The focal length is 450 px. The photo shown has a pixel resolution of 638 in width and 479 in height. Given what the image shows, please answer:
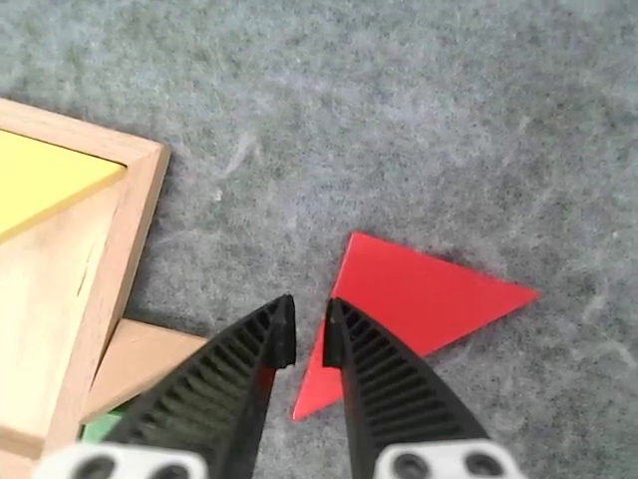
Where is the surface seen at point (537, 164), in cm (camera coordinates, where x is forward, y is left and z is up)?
(16.6, -7.7, 2.8)

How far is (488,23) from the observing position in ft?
0.554

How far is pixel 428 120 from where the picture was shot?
6.54 inches

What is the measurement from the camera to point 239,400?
90mm

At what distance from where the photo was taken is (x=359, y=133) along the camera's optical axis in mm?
165

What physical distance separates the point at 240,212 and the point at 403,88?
7.5 centimetres

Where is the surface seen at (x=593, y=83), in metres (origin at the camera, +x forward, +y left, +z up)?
(0.168, -0.099, 0.058)

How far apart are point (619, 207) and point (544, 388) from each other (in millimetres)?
71

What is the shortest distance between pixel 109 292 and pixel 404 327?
0.330 feet

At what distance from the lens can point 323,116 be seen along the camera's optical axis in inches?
6.52

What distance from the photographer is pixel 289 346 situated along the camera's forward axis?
12.6cm

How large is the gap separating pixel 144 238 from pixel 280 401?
2.97 inches

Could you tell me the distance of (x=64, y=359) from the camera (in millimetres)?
157

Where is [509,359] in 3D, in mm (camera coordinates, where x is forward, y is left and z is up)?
(161, -65, -43)

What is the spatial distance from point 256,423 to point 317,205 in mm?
85

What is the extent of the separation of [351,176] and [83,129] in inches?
3.70

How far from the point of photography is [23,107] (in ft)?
0.509

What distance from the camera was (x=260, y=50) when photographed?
0.167 metres
